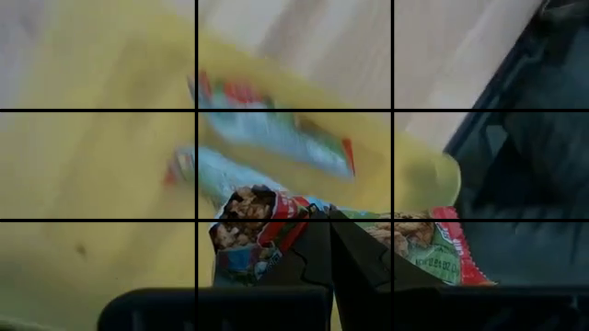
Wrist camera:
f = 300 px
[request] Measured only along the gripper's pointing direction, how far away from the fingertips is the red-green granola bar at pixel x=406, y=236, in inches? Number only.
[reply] 0.4
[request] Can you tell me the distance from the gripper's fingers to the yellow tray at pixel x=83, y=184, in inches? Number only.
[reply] 8.3
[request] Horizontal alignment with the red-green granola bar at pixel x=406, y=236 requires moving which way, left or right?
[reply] right
